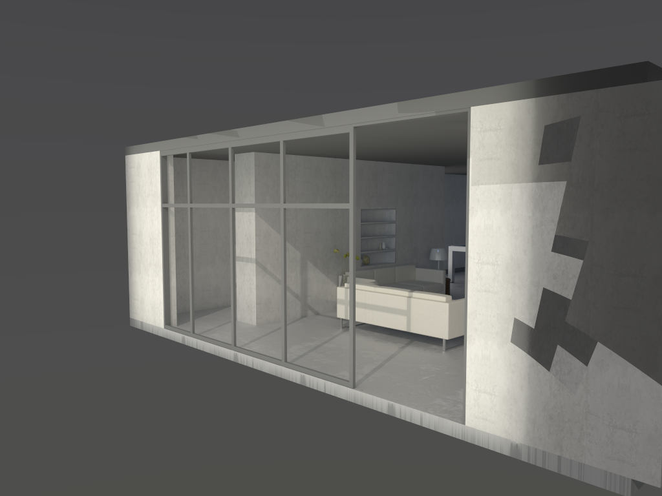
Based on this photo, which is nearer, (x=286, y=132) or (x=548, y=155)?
(x=548, y=155)

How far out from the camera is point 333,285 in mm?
9394

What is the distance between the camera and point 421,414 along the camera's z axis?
488cm

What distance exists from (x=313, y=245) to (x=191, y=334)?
244cm

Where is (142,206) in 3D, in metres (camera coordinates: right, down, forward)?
(-2.76, -0.61, 8.41)

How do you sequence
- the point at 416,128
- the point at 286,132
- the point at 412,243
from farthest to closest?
the point at 412,243, the point at 286,132, the point at 416,128

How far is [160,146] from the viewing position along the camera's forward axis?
26.0ft

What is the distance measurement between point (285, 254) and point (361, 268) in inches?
151

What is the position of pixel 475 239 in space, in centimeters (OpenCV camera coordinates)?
(111, -7, 441)

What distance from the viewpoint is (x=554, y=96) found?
12.8ft

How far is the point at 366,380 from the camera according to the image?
5.72 metres

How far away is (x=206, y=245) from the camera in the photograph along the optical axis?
9.57 meters

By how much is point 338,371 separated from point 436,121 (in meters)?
2.74

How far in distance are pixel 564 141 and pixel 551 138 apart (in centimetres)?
10

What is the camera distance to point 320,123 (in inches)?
220

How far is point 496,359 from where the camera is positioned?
14.2 feet

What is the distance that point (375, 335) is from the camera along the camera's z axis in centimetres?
769

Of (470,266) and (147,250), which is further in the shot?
(147,250)

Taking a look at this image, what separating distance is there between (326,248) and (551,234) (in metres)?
5.50

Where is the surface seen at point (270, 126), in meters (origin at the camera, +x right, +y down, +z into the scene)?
(-0.65, -1.30, 6.15)

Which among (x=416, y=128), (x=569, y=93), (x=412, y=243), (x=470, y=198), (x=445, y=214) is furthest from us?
(x=445, y=214)

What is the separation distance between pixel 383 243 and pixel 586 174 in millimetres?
6621

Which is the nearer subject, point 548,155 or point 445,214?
point 548,155
